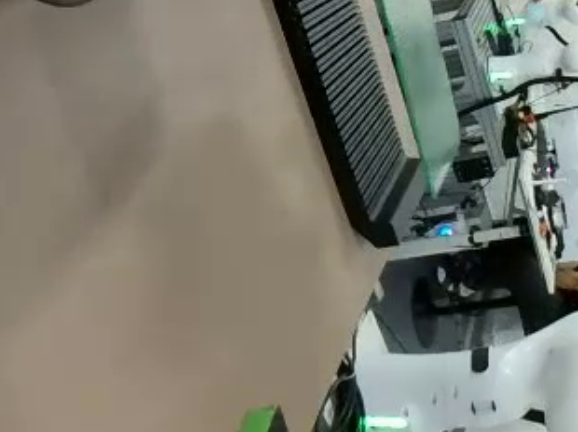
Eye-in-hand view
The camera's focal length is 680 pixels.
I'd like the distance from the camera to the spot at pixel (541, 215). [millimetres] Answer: Around 2610 mm.
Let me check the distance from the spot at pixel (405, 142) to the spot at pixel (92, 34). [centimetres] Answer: Around 56.0 cm.
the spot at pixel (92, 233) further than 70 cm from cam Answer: No
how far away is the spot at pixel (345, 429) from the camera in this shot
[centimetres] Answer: I'd say 88.9 cm.
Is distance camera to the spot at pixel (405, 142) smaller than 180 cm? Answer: Yes
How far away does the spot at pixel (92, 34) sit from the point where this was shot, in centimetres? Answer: Somewhere near 42.6 cm.
